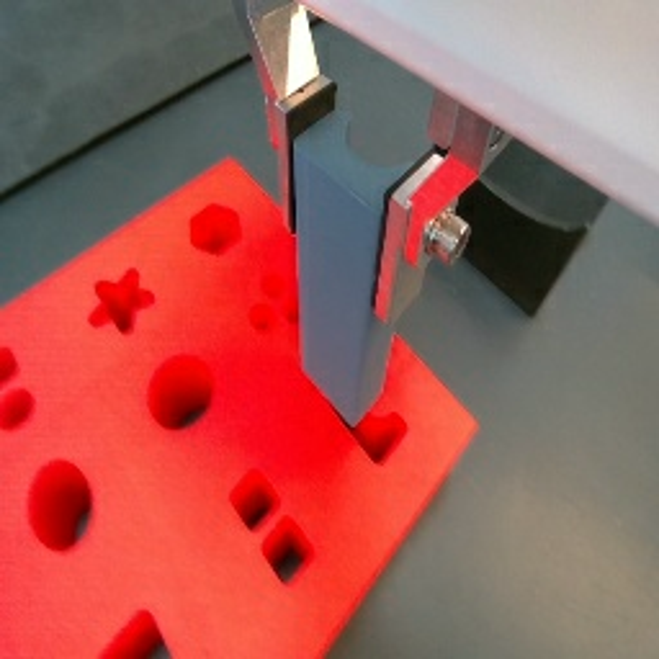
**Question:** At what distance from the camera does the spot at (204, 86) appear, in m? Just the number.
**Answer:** 0.432

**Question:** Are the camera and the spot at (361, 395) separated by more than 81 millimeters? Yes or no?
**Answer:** yes

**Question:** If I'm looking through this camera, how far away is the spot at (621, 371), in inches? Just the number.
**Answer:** 11.7

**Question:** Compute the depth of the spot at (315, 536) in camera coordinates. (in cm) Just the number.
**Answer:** 19.0

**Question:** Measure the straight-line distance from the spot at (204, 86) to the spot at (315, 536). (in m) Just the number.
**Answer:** 0.385

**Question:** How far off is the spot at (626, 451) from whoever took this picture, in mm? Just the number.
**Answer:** 270

